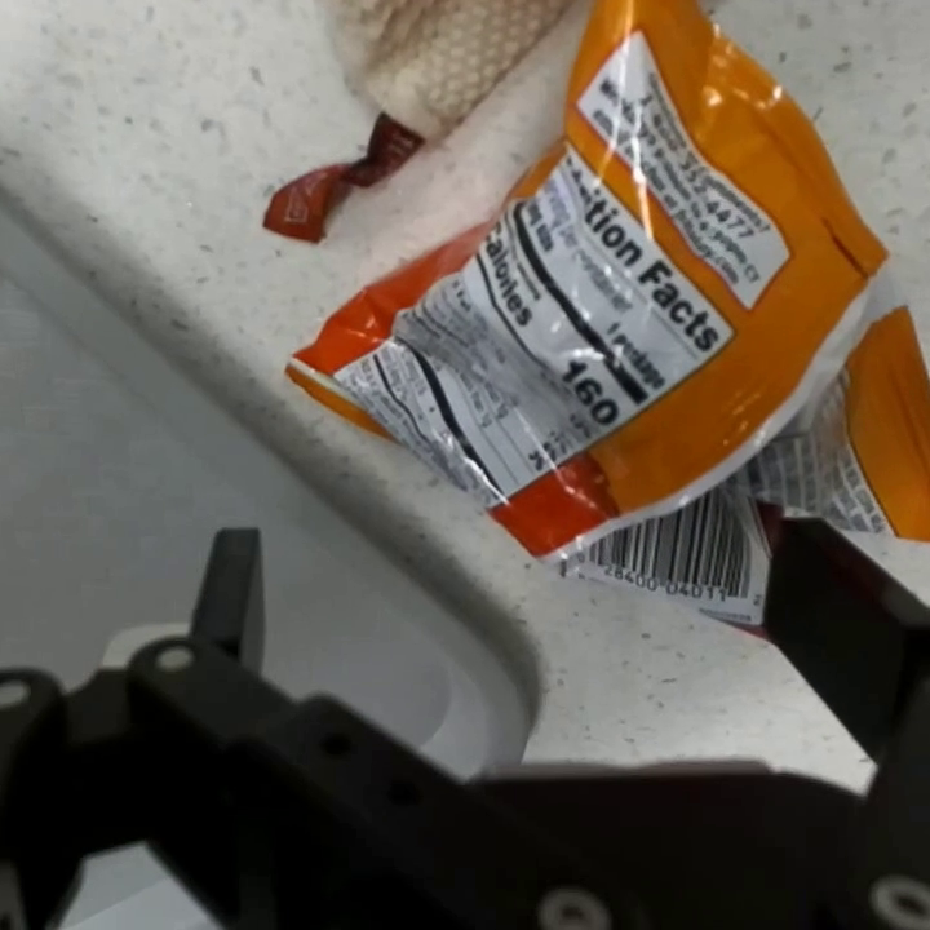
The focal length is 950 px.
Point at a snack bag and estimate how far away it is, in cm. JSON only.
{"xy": [649, 333], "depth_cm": 13.8}
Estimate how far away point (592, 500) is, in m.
0.17
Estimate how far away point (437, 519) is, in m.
0.24
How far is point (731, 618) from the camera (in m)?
0.19
